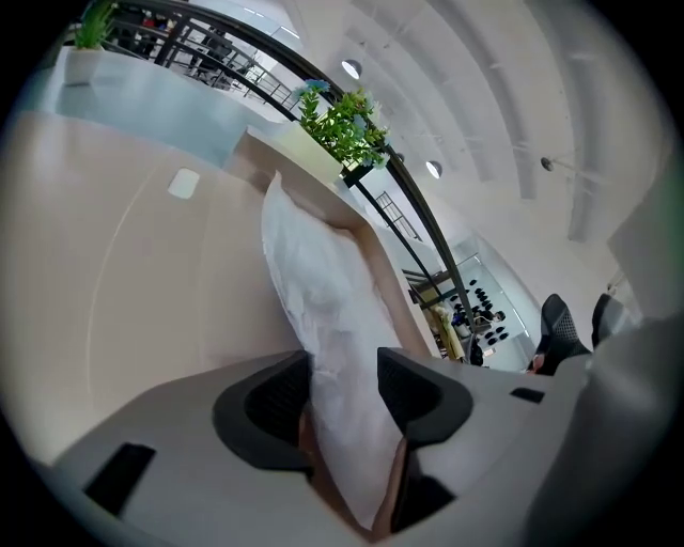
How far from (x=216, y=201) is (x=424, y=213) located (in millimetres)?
983

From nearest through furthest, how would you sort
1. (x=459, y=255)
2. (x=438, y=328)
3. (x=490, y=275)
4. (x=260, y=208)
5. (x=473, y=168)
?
(x=260, y=208) < (x=438, y=328) < (x=473, y=168) < (x=490, y=275) < (x=459, y=255)

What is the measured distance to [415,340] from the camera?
0.564ft

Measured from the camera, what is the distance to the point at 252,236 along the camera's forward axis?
4.53 inches

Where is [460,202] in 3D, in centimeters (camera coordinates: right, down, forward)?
(346.8, -209.0, 393.7)

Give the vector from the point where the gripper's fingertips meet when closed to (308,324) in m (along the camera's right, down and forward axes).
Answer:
(-0.032, -0.017, 0.000)

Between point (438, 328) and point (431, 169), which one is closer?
point (438, 328)

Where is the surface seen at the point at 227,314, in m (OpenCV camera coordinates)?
(-0.063, 0.023, 0.075)

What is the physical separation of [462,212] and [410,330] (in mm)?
5191

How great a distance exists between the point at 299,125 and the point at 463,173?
6053 mm

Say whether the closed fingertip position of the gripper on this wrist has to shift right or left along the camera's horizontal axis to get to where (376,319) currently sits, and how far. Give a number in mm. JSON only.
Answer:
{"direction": "right", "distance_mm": 29}

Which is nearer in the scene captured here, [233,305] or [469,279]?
[233,305]

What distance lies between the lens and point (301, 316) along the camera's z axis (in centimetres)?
11.0

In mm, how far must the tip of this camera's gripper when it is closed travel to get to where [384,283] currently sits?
119

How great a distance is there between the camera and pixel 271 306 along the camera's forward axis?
0.099 metres

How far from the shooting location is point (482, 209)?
10.902 ft

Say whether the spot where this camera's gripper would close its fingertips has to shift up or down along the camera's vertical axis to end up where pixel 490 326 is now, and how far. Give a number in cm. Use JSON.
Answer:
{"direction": "down", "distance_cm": 89.6}

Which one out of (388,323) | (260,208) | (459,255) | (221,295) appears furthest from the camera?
(459,255)

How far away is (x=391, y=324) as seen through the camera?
187mm

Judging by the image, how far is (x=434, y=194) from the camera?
4.778 meters

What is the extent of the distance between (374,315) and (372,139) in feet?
0.793

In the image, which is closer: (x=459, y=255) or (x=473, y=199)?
(x=473, y=199)

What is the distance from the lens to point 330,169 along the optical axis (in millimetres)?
222

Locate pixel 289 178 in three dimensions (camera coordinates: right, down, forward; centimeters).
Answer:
(-5.5, -9.8, 14.9)

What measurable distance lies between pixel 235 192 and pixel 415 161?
7.762 m

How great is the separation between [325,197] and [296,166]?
0.050 metres

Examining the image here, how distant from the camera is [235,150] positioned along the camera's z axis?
0.109 metres
